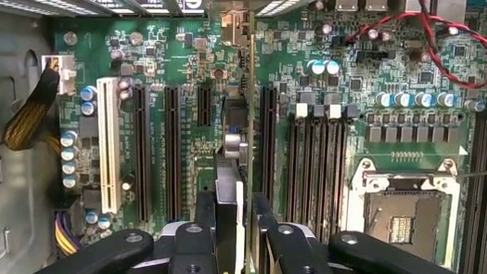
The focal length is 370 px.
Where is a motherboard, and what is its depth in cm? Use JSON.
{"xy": [364, 133], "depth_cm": 24.0}
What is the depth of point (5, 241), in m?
0.189
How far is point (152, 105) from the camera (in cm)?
23.7
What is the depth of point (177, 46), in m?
0.233
